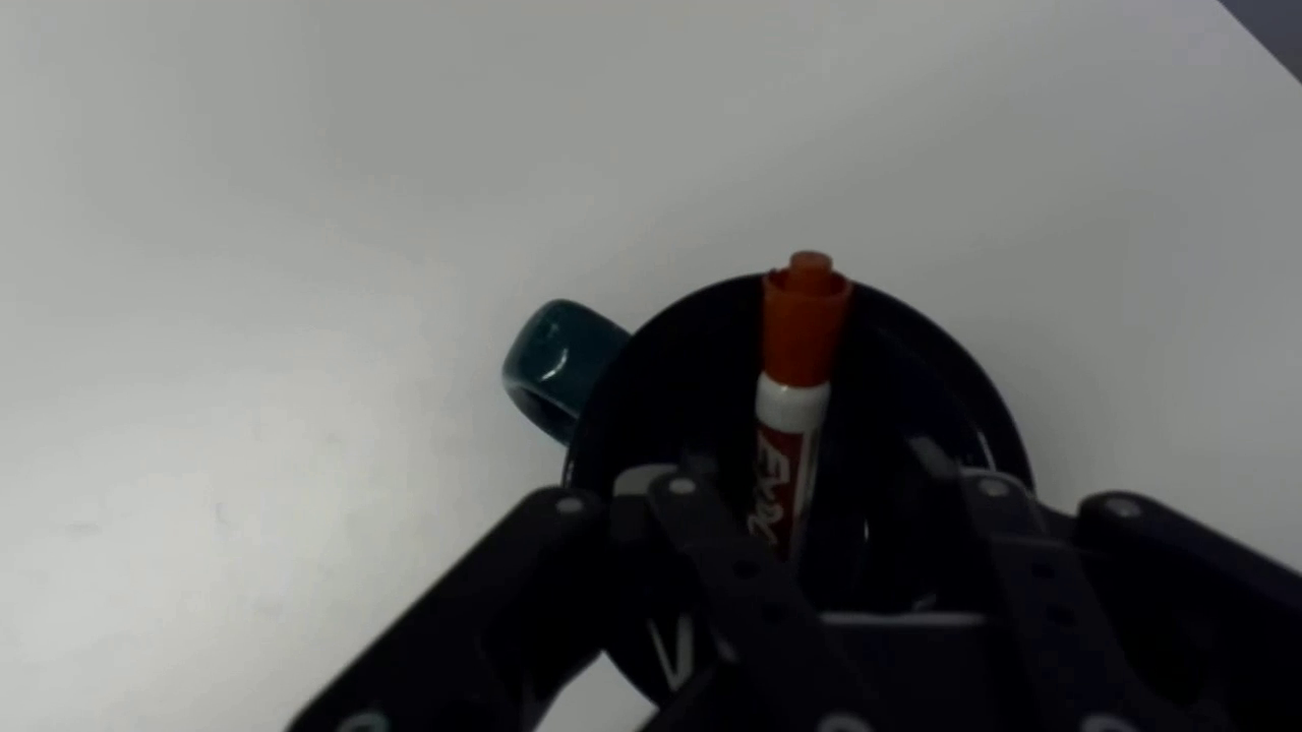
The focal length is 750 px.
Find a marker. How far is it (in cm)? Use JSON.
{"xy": [807, 291], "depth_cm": 15.9}
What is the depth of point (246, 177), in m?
0.275
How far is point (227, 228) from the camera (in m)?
0.269
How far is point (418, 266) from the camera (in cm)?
26.8
